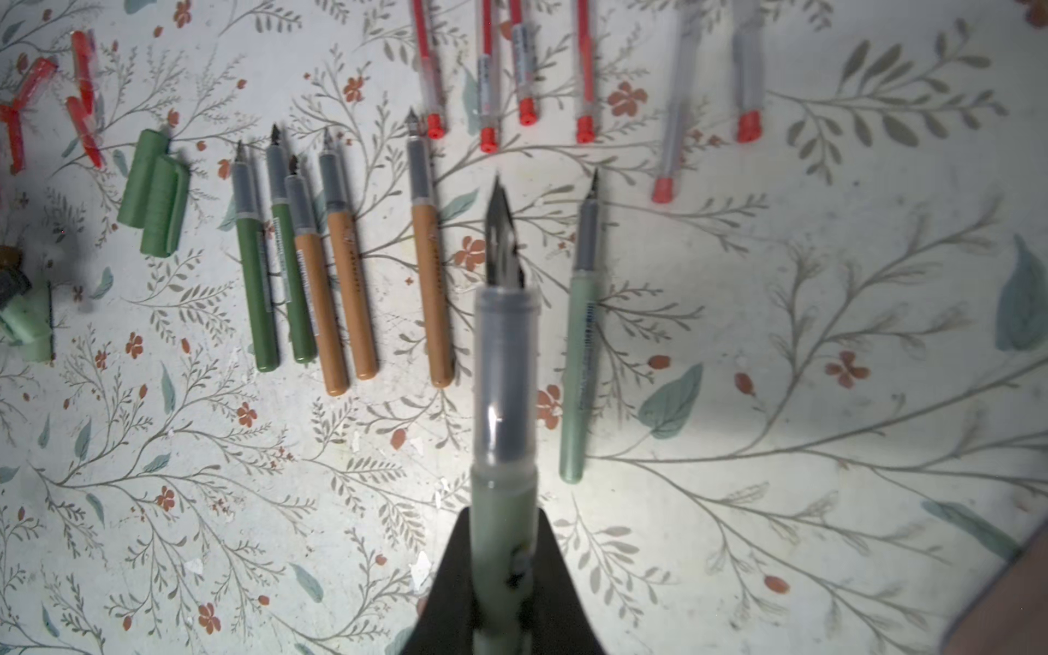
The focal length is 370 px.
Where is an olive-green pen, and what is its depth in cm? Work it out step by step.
Pixel: (249, 226)
Endpoints: (238, 144), (269, 371)
Apparent size = √((269 − 238)² + (371 − 144)²) = 229 px
Physical size ≈ 12.1 cm
Depth = focal length × physical size / apparent size = 370 × 12.1 / 229 = 19.6 cm
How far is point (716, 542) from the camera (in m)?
0.145
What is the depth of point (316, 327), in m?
0.189
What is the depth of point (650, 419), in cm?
15.2
